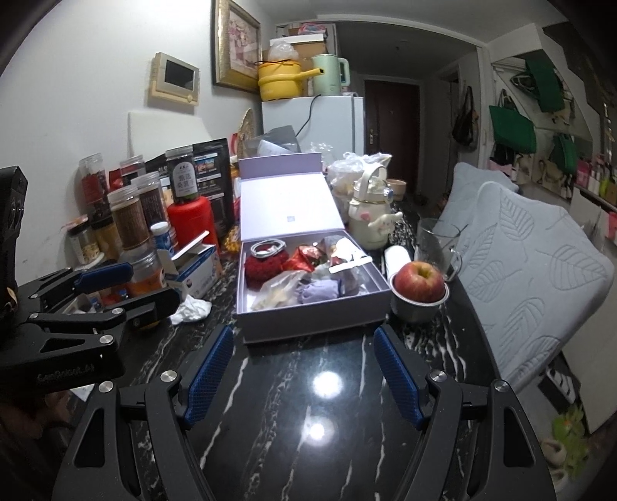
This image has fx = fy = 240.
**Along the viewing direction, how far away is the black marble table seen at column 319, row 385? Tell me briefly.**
Around 26.0 cm.

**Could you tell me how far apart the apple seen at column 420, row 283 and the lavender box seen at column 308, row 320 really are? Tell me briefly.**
~16.2 cm

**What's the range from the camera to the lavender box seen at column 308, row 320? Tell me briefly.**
About 31.9 cm.

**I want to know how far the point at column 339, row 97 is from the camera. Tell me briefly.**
About 92.2 cm.

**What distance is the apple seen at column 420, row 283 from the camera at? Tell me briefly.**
The camera is 29.8 cm from the apple seen at column 420, row 283.

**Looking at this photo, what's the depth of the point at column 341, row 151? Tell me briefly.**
Maybe 106.7 cm.

